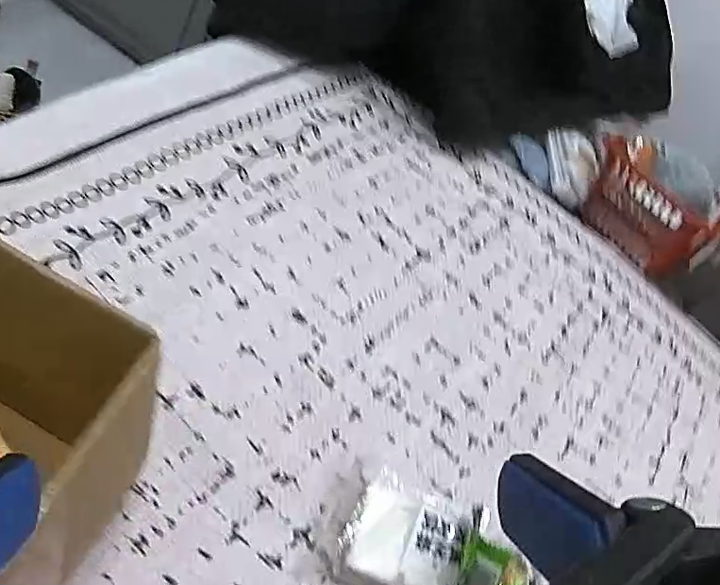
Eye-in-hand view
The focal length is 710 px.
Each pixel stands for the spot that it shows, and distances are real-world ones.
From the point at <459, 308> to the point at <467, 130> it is 0.175 m.
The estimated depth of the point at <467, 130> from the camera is 0.544 m.
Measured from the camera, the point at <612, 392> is 0.450 m away.
